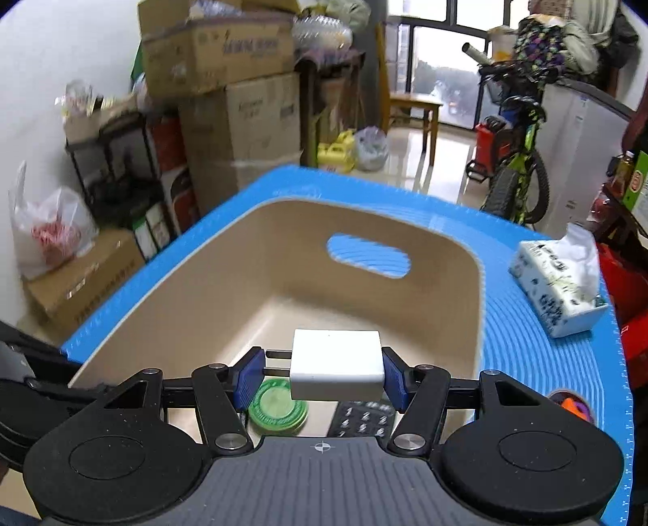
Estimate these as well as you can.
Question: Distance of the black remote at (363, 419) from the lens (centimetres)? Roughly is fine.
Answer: about 22 cm

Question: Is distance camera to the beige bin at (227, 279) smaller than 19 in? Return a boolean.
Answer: true

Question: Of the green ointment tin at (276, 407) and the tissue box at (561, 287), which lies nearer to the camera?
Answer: the green ointment tin

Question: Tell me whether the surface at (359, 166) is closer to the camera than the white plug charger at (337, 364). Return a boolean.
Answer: false

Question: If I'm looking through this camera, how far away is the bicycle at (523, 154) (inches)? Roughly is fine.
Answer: about 28 in

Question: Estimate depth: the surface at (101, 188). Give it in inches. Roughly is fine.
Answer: about 34 in

